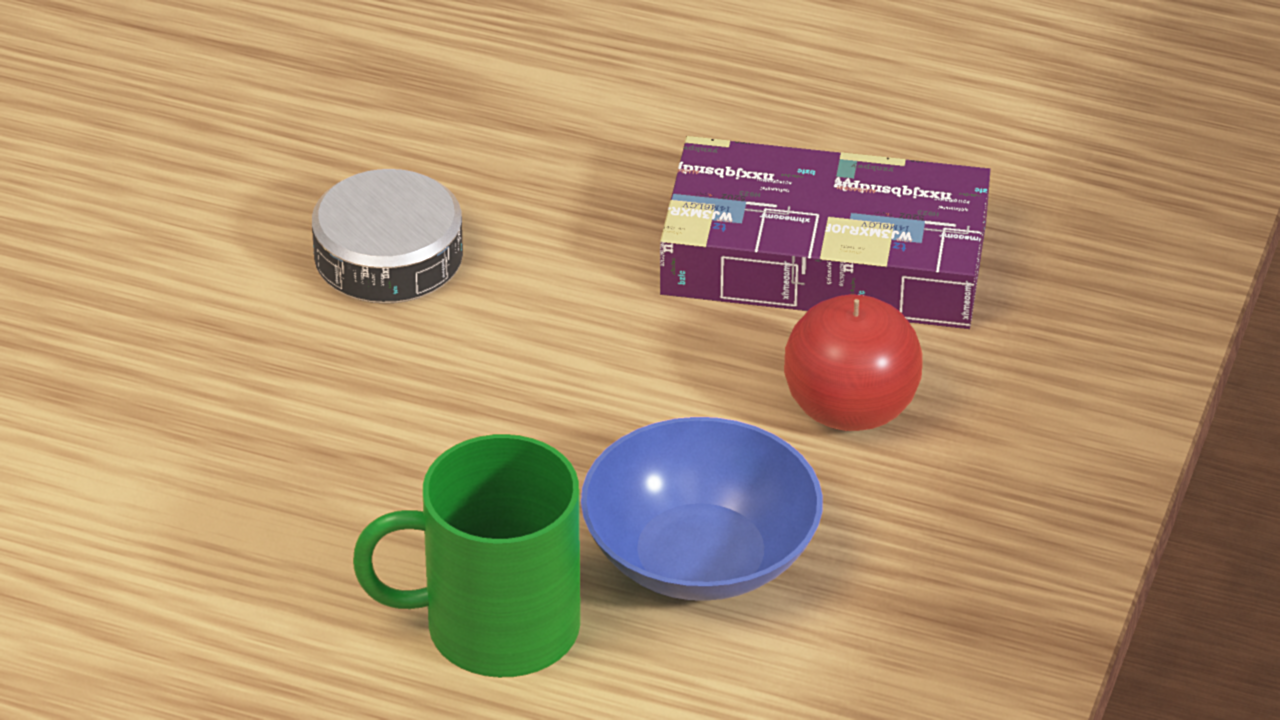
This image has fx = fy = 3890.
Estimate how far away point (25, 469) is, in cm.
209.5
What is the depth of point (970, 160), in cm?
229.2
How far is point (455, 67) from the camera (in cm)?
235.6
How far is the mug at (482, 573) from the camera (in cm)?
207.6
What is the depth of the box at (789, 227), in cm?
217.9
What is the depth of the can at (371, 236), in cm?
219.3
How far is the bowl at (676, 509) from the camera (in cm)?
201.8
